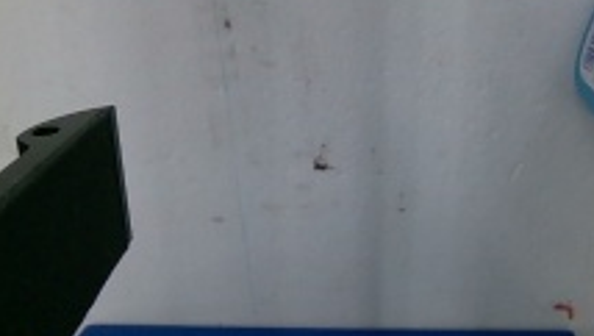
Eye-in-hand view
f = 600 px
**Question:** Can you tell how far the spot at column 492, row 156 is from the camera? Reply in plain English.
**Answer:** The depth is 10.5in.

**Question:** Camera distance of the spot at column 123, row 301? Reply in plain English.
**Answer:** The camera is 12.8in from the spot at column 123, row 301.

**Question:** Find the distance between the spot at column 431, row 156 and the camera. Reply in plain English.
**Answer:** Estimated at 10.7in.

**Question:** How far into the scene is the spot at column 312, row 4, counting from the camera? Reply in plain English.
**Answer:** Roughly 10.1in.

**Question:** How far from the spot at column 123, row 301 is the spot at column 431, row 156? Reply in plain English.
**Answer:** It comes to 6.9in.

